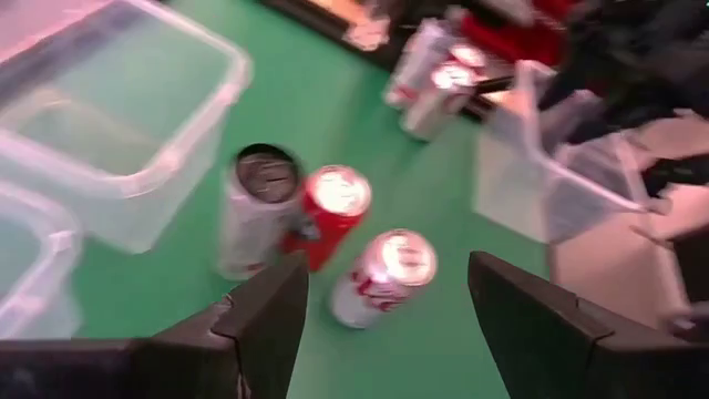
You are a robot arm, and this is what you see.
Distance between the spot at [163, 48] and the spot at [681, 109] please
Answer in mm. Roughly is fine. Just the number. 445
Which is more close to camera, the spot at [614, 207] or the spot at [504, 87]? spot at [614, 207]
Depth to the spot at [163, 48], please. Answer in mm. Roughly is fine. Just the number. 342
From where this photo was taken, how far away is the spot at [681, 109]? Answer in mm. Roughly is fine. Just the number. 268
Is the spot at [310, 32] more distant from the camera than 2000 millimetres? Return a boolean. false
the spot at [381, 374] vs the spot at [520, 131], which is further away spot at [520, 131]
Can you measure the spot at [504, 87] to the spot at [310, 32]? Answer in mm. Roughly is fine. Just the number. 372
